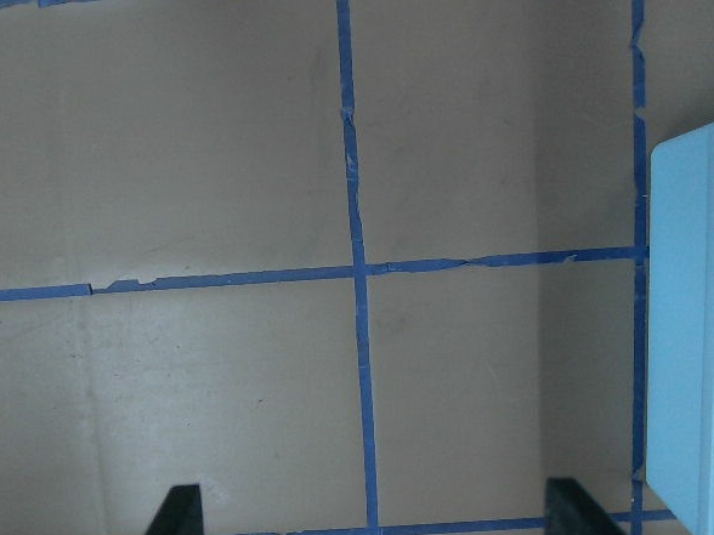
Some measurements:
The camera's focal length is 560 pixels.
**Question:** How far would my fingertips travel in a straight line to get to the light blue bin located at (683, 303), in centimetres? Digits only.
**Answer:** 38.0

